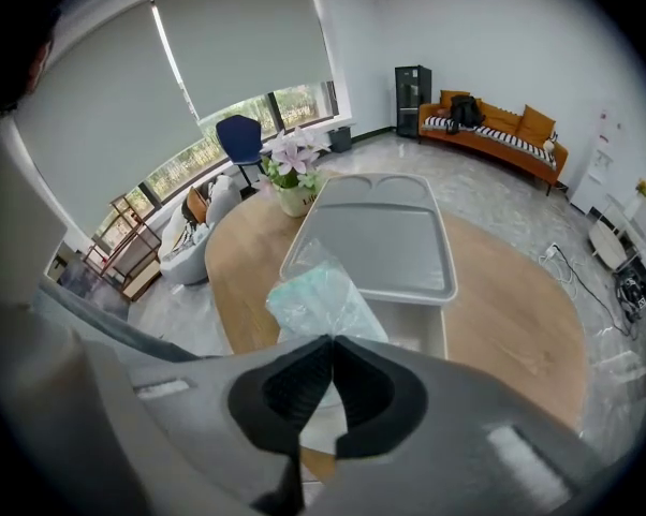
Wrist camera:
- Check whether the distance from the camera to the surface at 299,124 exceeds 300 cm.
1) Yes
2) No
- 2)
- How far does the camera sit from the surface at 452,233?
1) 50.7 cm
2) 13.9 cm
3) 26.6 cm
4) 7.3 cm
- 3)
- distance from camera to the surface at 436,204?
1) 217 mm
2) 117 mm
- 1)
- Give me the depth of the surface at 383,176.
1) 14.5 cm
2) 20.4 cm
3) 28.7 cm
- 3)
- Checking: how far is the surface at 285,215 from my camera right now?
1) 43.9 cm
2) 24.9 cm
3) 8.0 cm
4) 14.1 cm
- 1)
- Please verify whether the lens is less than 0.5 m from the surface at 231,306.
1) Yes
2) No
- 1)
